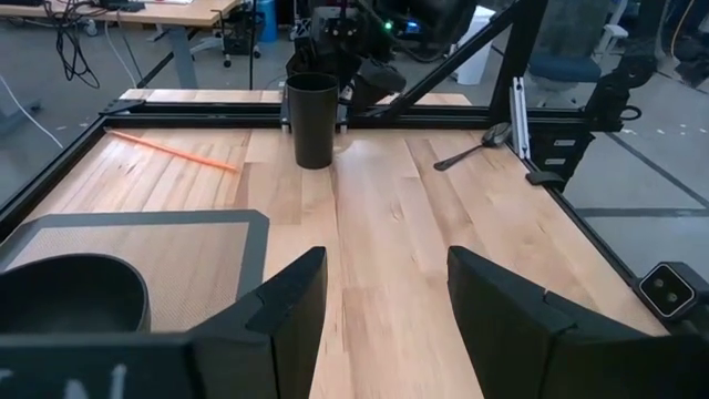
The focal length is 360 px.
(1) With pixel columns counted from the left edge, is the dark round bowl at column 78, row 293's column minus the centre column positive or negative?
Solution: negative
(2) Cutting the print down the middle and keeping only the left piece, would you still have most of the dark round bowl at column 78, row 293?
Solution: yes
